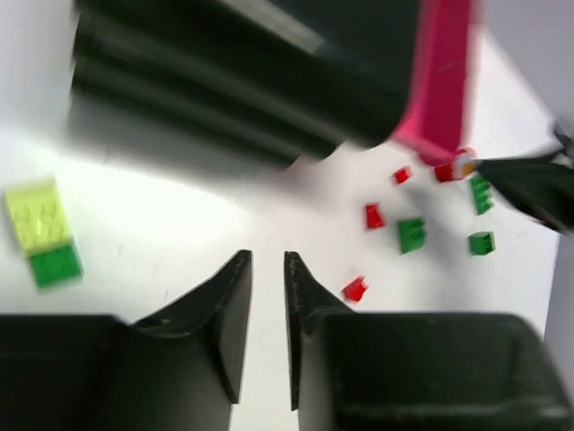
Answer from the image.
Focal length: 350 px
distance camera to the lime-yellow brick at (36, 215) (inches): 10
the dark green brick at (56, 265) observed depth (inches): 11
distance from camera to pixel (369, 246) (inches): 18
